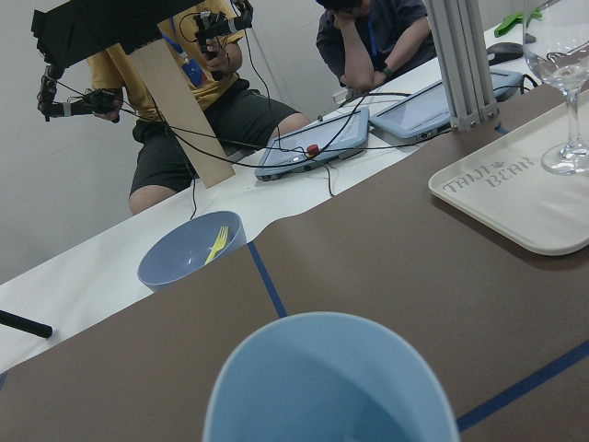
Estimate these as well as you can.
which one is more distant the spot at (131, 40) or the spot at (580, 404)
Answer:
the spot at (131, 40)
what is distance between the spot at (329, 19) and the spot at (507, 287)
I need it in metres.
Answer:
1.557 m
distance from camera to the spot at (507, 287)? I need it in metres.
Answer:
0.389 m
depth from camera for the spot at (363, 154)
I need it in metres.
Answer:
0.969 m
